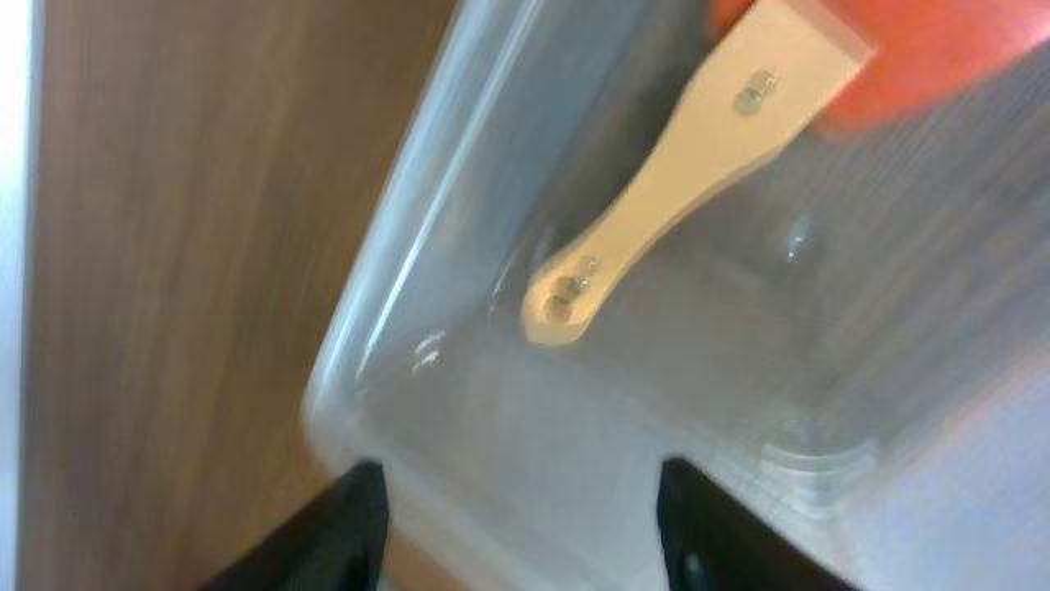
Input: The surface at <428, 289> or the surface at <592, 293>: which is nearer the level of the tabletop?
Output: The surface at <428, 289>
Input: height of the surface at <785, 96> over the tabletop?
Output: 21 mm
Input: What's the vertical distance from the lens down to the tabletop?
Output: 201 mm
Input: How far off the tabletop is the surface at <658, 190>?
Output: 23 mm
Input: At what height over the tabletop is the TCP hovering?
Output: 126 mm
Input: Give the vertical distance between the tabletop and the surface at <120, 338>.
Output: 0 mm
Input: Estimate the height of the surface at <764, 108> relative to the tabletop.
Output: 22 mm
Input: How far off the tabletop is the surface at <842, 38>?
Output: 19 mm
